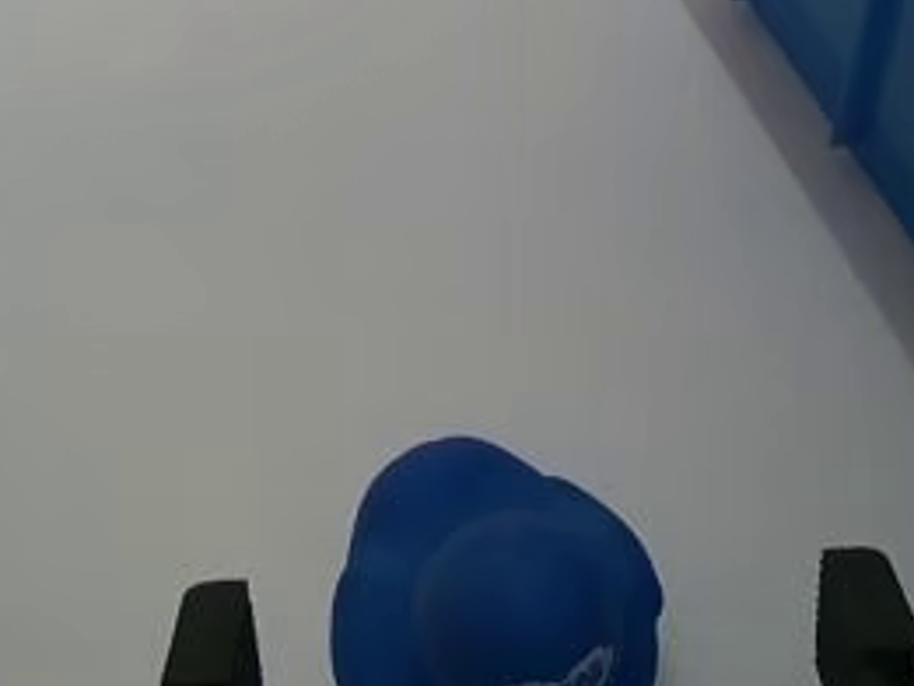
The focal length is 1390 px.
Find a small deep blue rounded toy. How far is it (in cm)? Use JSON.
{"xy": [499, 621], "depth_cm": 16.3}
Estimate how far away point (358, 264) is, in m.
0.259
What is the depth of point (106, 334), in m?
0.250
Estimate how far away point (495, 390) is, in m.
0.239
